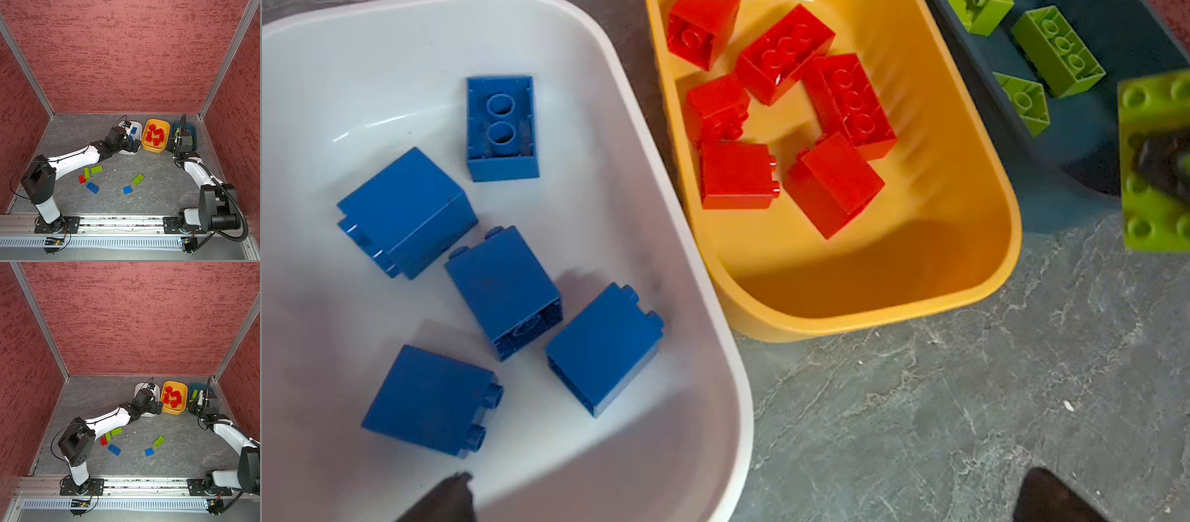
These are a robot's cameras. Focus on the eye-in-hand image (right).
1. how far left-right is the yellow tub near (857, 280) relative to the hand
6.5cm right.
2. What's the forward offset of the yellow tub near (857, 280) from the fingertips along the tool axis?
18.8cm.
